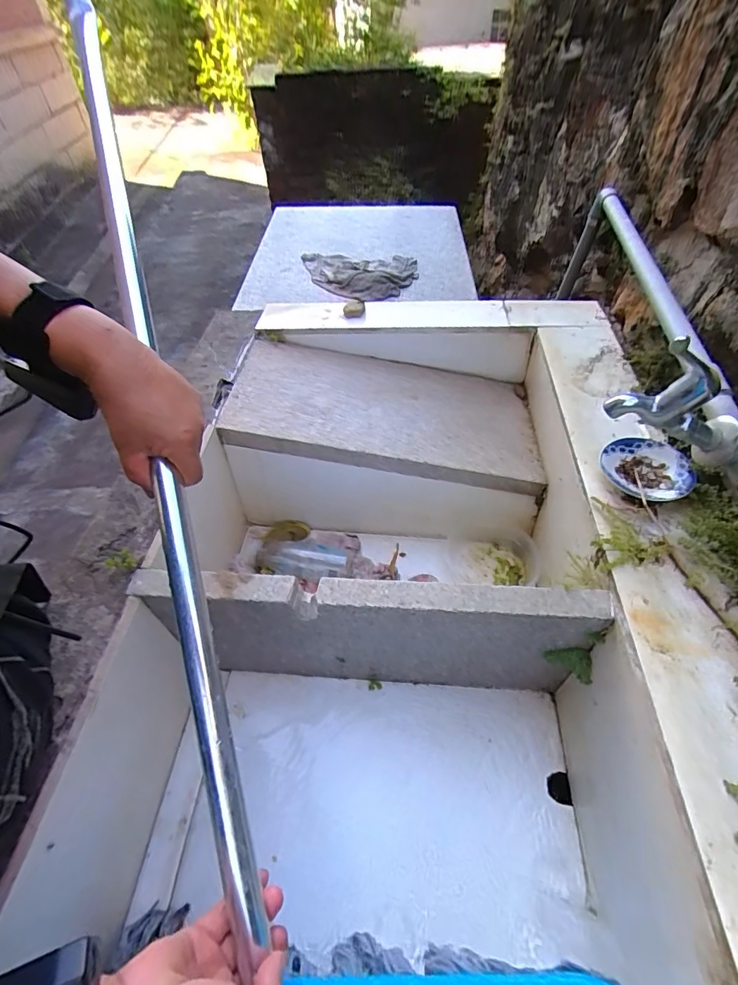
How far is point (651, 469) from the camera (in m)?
0.51
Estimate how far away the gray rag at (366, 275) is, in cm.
116.2
